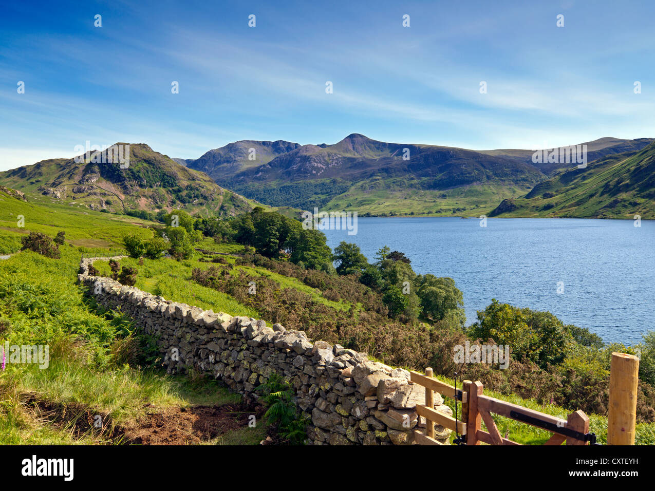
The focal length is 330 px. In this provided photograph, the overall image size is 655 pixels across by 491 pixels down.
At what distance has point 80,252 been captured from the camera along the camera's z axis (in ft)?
114

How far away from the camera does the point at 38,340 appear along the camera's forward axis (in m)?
9.86

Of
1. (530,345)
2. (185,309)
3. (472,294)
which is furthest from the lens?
(472,294)

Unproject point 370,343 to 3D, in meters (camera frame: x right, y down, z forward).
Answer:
(2.46, 5.65, 19.25)

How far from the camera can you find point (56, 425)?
668 centimetres

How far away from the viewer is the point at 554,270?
74763mm

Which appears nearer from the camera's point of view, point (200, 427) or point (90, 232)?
point (200, 427)

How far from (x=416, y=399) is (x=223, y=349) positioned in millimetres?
6461

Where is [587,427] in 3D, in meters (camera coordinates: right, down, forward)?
(3.34, 2.33, 4.27)

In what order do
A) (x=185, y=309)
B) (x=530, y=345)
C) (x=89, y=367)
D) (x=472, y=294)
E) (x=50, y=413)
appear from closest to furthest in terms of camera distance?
(x=50, y=413) → (x=89, y=367) → (x=185, y=309) → (x=530, y=345) → (x=472, y=294)

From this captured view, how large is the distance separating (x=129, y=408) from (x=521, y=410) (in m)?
7.96

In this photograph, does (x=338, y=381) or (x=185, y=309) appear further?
(x=185, y=309)

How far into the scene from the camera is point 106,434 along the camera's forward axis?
686cm

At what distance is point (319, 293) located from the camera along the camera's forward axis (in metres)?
45.0

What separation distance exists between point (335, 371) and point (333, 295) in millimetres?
36622

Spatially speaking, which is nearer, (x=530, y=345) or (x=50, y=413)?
(x=50, y=413)

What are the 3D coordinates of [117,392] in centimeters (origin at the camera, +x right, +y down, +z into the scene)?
(-505, 353, 807)

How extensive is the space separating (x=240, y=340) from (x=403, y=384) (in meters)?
5.38

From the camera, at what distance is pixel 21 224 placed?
2100 inches

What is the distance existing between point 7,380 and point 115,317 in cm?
689

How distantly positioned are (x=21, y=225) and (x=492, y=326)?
6751cm

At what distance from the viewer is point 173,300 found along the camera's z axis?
20.3 metres

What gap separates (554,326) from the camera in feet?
77.2
